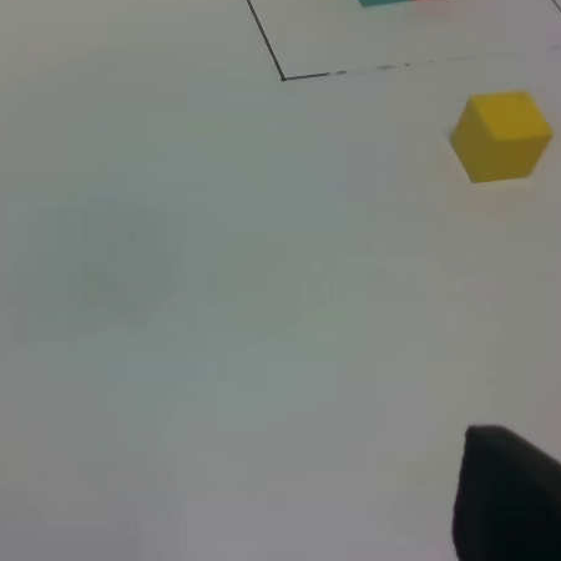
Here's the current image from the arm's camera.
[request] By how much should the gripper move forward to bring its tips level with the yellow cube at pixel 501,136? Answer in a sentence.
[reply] The gripper's remaining advance to be level with the yellow cube at pixel 501,136 is 350 mm.
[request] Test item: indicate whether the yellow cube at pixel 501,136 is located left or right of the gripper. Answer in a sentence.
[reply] From the hand's current position, the yellow cube at pixel 501,136 is to the right.
